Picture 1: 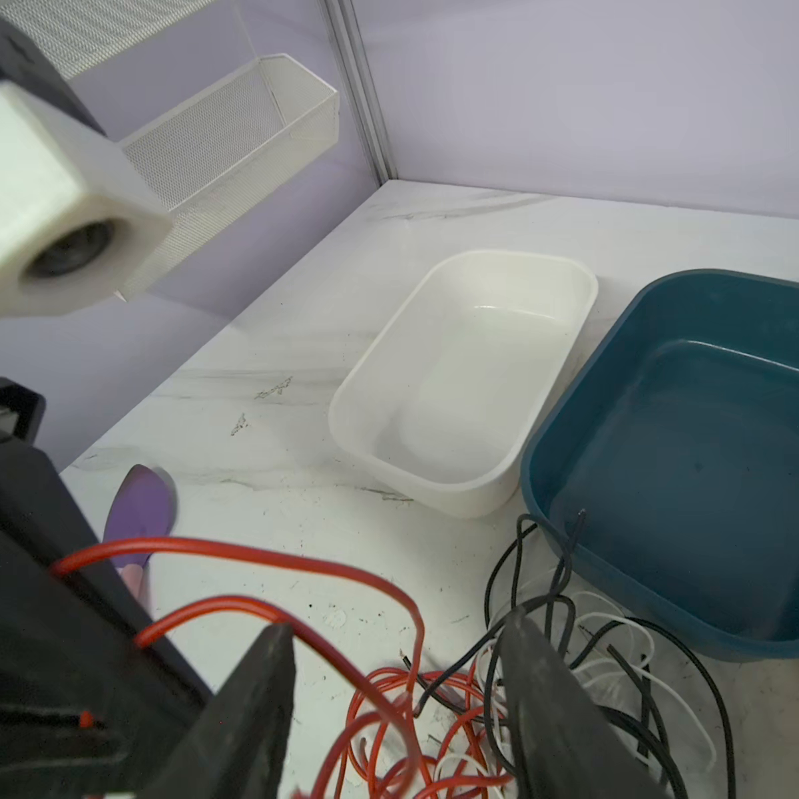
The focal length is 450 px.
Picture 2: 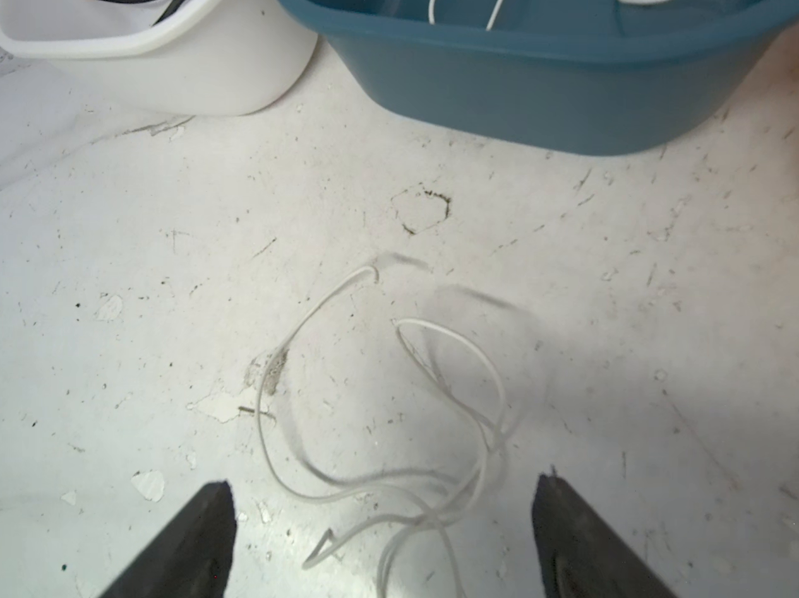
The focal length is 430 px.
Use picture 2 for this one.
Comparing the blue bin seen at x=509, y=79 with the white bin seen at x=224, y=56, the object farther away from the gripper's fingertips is the white bin.
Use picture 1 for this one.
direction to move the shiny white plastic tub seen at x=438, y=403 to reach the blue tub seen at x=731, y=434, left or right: right
